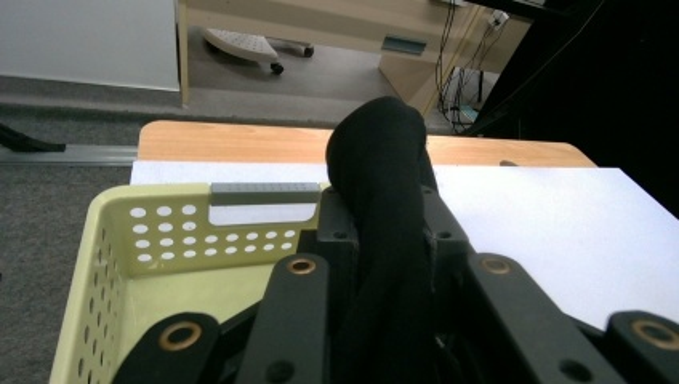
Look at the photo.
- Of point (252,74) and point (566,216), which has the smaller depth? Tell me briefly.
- Should be point (566,216).
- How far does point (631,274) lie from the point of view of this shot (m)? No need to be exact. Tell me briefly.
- Roughly 0.44 m.
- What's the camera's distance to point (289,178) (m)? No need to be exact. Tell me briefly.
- Somewhere near 0.38 m.
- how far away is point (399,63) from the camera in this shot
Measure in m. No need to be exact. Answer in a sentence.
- The camera is 1.97 m from point (399,63).
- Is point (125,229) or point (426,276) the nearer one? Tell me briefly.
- Point (426,276), it seems.
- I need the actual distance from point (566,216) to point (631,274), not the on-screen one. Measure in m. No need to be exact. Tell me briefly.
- Looks like 0.10 m.
